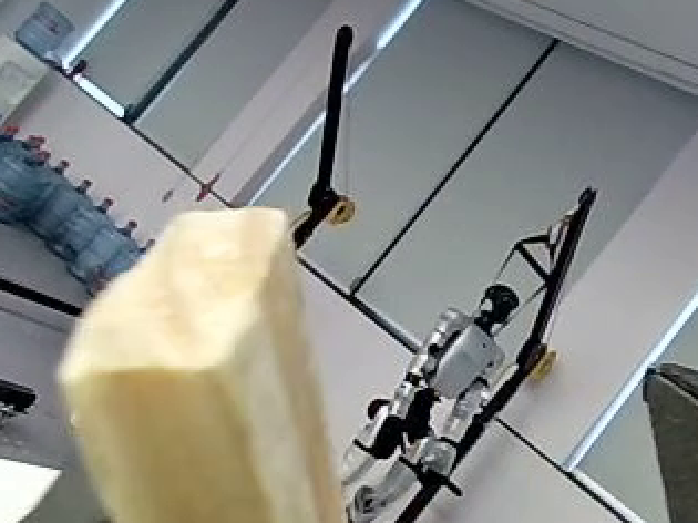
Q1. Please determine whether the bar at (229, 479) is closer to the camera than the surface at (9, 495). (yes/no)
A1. yes

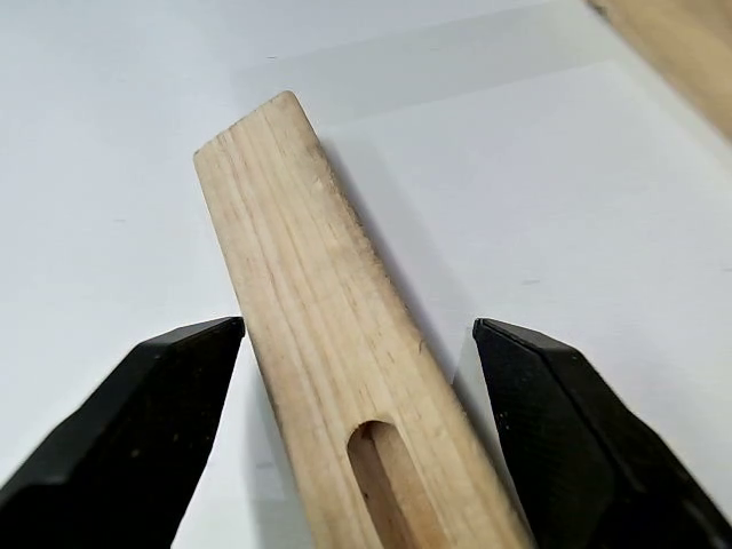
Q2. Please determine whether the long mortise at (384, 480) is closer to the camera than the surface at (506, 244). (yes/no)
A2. yes

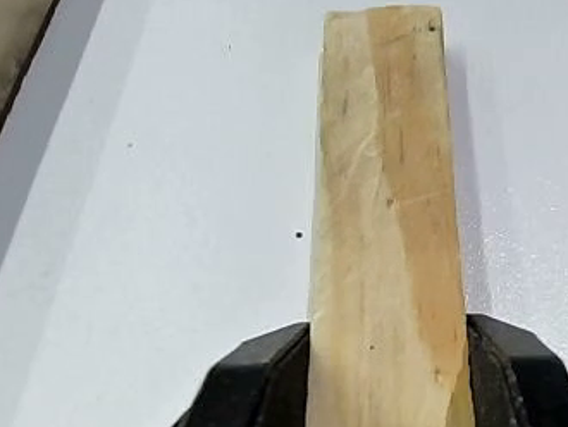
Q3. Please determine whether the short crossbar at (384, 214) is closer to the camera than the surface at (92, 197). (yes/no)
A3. yes

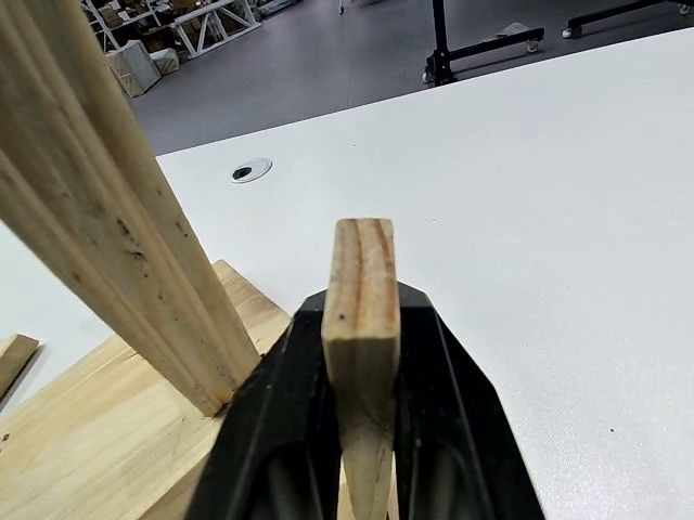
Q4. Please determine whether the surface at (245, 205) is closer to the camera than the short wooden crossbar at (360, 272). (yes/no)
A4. no

